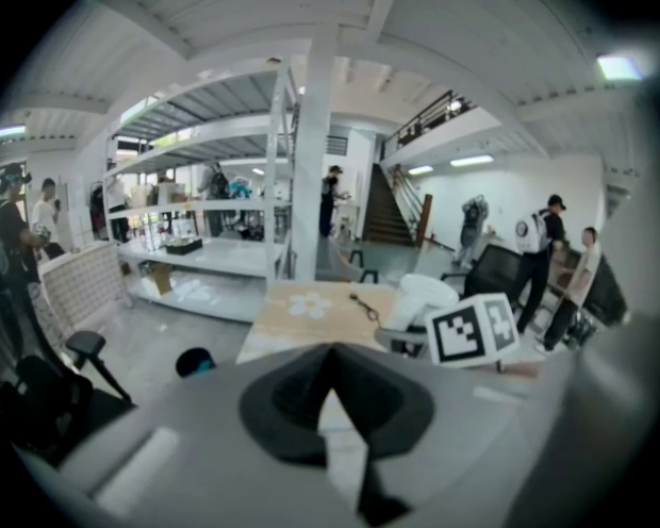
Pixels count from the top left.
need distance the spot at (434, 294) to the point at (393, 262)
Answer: My estimate is 2.44 meters.
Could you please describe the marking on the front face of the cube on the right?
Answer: A black-and-white square marker pattern
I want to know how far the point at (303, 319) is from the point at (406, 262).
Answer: ~2.54 meters
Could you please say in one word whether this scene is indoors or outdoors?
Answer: Indoors
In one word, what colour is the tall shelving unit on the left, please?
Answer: White
